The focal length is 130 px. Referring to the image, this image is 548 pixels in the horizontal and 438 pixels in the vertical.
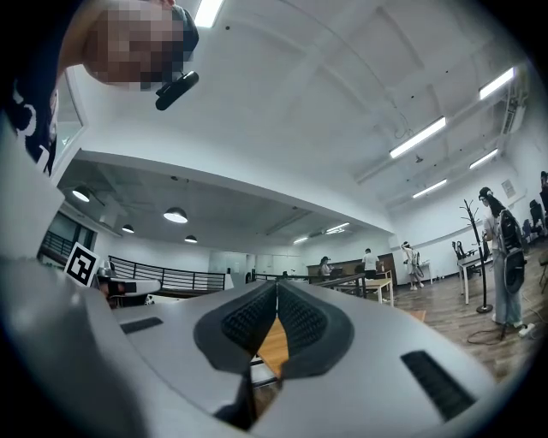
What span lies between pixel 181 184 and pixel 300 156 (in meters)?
3.75

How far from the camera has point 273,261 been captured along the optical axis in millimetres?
6780

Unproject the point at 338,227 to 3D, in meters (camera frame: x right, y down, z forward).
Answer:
(2.821, 0.479, 5.613)

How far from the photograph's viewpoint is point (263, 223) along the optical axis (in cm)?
653.7

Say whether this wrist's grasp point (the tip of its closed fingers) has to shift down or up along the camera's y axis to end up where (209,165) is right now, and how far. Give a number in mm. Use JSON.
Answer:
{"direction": "up", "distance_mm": 652}

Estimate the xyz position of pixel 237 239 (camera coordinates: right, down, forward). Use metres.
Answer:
(-2.071, 1.175, 6.561)

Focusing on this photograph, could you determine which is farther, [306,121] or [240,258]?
[240,258]

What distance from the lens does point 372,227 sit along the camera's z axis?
3.18 meters

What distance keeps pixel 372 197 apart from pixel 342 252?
3.42 m

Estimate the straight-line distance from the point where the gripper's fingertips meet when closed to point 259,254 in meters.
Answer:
7.00

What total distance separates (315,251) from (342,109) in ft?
22.85

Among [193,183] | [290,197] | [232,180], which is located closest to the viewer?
[232,180]

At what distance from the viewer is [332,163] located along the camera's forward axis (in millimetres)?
3030

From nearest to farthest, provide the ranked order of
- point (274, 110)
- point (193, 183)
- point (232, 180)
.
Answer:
point (232, 180), point (274, 110), point (193, 183)

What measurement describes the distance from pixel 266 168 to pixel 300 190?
61.1cm

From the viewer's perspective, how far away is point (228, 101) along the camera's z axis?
175.5 cm

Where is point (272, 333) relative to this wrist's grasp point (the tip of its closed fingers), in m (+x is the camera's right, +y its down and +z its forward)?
(-0.023, 0.715, 0.584)

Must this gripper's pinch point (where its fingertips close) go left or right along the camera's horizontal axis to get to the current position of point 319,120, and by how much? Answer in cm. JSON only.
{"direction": "right", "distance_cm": 85.0}

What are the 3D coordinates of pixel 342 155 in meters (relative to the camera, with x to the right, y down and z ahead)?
(1.602, -1.544, 2.829)

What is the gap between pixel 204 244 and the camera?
227.10 inches

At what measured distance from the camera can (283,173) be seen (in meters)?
1.91

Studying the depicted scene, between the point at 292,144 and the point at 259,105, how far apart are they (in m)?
0.98

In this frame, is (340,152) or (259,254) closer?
(340,152)

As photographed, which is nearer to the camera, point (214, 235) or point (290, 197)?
point (290, 197)

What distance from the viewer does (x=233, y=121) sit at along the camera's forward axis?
1.84 metres

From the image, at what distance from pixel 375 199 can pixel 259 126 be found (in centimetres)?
441.2

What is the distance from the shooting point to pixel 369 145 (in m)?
2.45
